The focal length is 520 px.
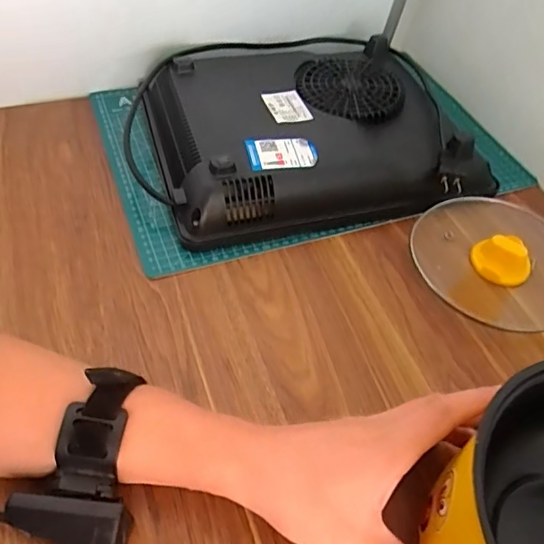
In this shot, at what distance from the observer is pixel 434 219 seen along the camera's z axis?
518 mm

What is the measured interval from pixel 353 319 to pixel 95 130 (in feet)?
1.16

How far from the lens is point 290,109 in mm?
539

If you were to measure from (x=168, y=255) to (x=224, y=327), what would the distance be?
91mm

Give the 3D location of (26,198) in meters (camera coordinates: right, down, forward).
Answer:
(-0.238, -0.072, 0.500)

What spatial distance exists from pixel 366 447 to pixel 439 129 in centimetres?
35.8

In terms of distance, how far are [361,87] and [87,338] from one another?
0.40 metres

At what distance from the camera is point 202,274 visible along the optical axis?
46.0 centimetres

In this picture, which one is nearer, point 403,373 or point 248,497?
point 248,497

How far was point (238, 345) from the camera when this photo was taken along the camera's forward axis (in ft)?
1.36

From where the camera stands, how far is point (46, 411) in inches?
11.91

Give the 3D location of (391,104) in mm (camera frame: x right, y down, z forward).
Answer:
(132, -185, 569)

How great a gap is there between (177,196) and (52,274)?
12.8 centimetres

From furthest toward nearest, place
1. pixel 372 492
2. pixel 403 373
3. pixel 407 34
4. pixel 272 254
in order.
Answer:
pixel 407 34
pixel 272 254
pixel 403 373
pixel 372 492

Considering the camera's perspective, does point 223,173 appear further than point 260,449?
Yes

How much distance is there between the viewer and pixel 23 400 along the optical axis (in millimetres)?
304

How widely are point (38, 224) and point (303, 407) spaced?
296 mm

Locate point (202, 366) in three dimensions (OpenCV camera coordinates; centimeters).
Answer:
(-5.5, 7.4, 40.7)

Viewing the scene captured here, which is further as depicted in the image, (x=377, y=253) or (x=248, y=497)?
(x=377, y=253)

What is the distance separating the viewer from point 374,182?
50.7 cm

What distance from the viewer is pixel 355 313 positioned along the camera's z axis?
1.456 ft

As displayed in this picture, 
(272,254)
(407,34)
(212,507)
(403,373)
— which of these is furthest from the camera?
(407,34)

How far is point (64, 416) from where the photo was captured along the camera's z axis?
0.30m
